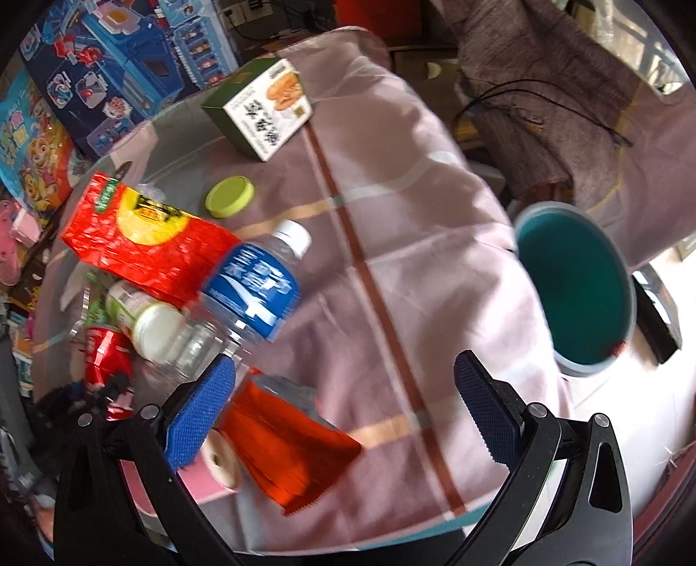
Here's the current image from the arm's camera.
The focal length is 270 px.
From the plaid tablecloth at (413, 244) to the red foil packet at (292, 440) it is 16 centimetres.
The segment joining point (215, 481) and the green snack box at (261, 113) has a length of 34 centimetres.
As the crow flies, point (168, 246) to the lime lid at (231, 196) is 9 centimetres.
Measured in 3D, the distance from point (192, 179) to point (308, 505) is 38 centimetres.
The nearer to the camera, of the lime lid at (231, 196) and the plaid tablecloth at (413, 244), is the plaid tablecloth.
In camera coordinates, point (215, 481) has a depth of 12 centimetres.
The green snack box at (261, 113) is at a depth of 25 centimetres.
